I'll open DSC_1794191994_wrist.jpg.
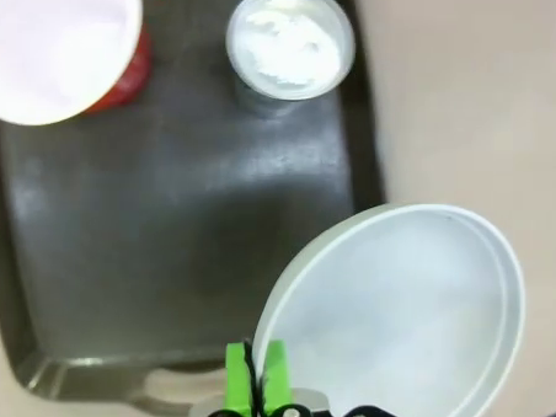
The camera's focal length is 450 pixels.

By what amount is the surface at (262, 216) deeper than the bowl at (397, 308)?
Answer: Just about 14.9 cm.
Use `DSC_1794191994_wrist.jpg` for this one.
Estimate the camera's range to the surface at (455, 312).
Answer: The surface at (455, 312) sits about 16.5 cm away.
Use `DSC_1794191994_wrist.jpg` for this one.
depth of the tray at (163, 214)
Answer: About 29.5 cm from the camera.
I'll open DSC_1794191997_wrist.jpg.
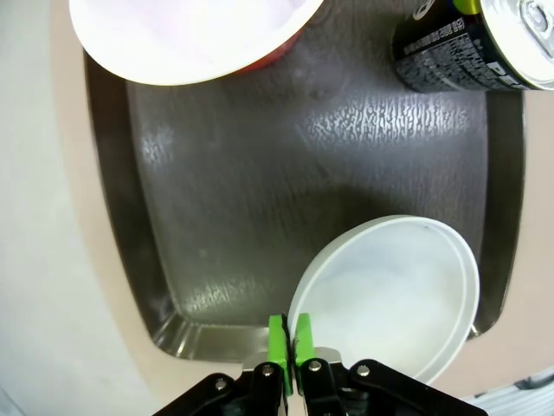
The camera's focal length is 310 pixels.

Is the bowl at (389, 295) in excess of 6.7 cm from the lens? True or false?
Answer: True
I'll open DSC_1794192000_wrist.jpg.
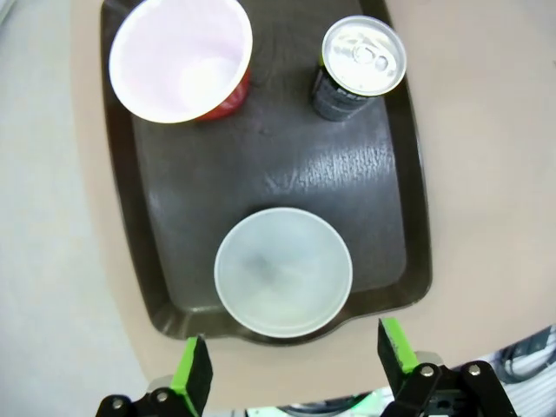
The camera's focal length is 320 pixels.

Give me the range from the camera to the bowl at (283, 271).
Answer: Depth: 30.1 cm.
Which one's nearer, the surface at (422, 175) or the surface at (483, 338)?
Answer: It's the surface at (422, 175).
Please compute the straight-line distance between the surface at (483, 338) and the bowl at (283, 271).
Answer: I get 32.1 cm.
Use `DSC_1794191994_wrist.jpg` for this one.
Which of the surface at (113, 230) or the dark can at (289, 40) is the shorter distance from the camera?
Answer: The dark can at (289, 40) is nearer the lens.
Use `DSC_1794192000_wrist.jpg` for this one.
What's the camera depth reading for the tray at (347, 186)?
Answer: I'd estimate 29.8 cm.
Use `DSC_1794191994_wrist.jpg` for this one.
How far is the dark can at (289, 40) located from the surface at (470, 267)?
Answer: Looks like 12.0 cm.
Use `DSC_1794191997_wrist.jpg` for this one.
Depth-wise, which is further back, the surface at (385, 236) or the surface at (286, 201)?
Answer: That would be the surface at (286, 201).
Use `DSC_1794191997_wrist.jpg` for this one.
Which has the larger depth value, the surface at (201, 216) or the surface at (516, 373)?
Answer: I'd go with the surface at (516, 373).
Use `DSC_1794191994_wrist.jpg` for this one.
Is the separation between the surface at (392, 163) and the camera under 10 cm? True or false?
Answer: False
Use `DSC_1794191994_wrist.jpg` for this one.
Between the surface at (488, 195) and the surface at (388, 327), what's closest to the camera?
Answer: The surface at (388, 327) is nearer the lens.
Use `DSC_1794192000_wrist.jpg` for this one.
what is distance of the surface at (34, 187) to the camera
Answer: Somewhere near 28.6 cm.
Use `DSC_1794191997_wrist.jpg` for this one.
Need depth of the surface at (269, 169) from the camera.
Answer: Around 20.2 cm.
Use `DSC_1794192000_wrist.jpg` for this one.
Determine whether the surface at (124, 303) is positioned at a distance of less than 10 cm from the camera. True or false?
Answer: False
